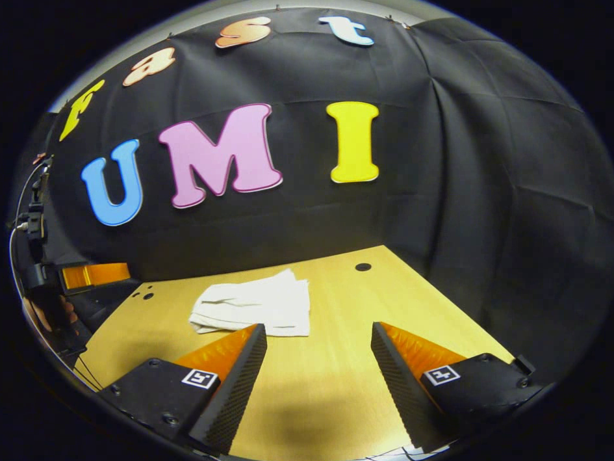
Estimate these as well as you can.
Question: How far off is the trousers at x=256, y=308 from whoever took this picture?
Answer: Roughly 49.2 centimeters

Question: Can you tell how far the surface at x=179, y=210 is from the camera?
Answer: Roughly 60.7 centimeters

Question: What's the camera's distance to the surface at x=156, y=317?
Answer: Roughly 50.3 centimeters

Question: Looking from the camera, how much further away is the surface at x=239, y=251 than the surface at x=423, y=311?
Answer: Roughly 31.3 centimeters

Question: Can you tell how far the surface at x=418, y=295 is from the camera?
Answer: Roughly 48.5 centimeters

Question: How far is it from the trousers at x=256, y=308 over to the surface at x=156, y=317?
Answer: Roughly 38.9 centimeters

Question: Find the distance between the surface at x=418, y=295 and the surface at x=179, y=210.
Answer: Roughly 79.6 centimeters

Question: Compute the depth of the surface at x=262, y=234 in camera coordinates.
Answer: Roughly 71.8 centimeters

